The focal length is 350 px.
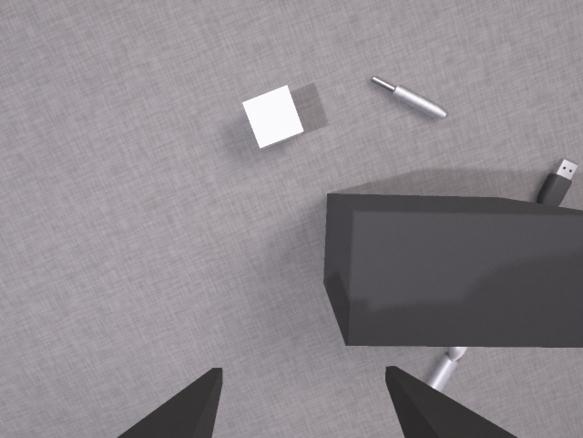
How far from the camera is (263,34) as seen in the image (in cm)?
23.9

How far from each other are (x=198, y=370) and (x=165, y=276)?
0.080m

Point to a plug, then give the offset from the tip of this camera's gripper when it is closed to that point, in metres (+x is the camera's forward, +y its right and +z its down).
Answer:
(411, 99), offset (0.081, 0.077, -0.154)

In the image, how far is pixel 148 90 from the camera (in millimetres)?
242

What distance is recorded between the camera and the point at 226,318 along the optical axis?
27.1 cm

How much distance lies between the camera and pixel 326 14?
23.8 centimetres

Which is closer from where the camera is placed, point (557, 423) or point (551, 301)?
point (551, 301)

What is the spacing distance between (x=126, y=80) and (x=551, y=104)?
0.303m

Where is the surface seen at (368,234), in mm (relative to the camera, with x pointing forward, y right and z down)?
(166, 37, 8)

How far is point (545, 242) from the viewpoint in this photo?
17.0 cm

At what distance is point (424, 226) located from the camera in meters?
0.167

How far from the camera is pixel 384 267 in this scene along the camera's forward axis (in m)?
0.169

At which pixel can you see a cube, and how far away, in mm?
(273, 118), 219 mm

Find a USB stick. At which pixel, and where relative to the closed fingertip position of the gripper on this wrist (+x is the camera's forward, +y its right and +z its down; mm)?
[557, 183], offset (92, 186, -97)

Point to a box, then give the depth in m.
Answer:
(454, 271), 0.171 m

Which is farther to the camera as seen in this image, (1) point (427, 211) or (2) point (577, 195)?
(2) point (577, 195)

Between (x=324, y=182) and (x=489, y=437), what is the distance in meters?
0.181

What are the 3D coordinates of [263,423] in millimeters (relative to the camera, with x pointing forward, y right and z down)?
(286, -23, 168)

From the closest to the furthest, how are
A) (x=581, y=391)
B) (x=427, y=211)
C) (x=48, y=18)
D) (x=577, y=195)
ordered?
(x=427, y=211) < (x=48, y=18) < (x=577, y=195) < (x=581, y=391)

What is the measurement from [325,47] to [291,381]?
0.254 m

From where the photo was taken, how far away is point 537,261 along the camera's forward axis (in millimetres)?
171
